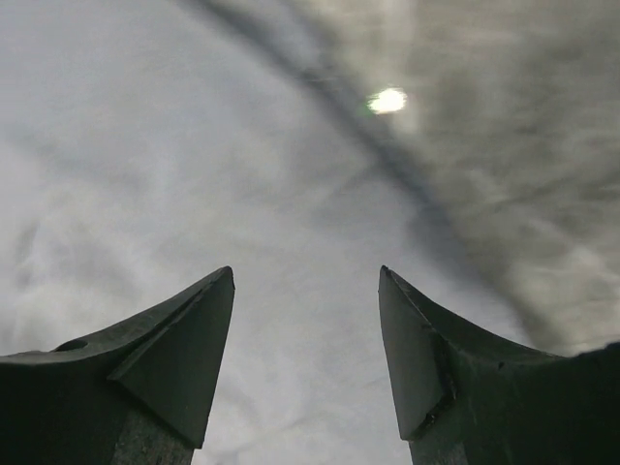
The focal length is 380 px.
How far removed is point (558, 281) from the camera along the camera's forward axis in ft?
0.471

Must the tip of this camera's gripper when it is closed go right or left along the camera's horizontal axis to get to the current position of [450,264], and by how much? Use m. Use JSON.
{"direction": "right", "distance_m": 0.062}

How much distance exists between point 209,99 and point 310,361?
15.9 centimetres

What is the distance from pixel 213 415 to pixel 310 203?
0.771 ft

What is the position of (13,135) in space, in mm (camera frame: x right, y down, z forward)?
(-230, -72, 283)

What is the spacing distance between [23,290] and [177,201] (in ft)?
1.006

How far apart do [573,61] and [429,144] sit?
50mm

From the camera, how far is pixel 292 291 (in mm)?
213

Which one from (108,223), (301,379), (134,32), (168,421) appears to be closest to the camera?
(168,421)

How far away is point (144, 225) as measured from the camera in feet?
0.828

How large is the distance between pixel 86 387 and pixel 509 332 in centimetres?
15.9

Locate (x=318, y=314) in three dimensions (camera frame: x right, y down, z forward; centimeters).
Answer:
(0.0, 4.6, 21.1)

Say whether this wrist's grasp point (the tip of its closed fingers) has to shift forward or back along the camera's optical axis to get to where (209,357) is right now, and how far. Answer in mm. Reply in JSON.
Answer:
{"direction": "back", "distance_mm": 32}

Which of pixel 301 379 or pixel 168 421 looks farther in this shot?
pixel 301 379

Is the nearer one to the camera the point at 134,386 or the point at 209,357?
the point at 134,386

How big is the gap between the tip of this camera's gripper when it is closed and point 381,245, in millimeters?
43

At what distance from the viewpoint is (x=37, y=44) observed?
0.227m

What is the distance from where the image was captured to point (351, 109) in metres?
0.153

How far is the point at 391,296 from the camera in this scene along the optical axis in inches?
4.73

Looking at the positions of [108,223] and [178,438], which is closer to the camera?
[178,438]

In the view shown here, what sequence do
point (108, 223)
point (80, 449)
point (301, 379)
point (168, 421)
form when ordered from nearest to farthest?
point (80, 449) → point (168, 421) → point (301, 379) → point (108, 223)

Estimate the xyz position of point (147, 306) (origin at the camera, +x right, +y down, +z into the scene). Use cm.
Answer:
(-13.3, 5.9, 29.7)

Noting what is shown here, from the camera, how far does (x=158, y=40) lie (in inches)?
7.23

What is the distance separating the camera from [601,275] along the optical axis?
136 mm

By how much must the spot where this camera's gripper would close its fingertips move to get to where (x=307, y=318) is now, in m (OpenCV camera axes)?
(-0.001, 0.031, 0.068)

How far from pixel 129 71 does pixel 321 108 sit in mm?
116

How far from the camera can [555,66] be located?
0.117 m
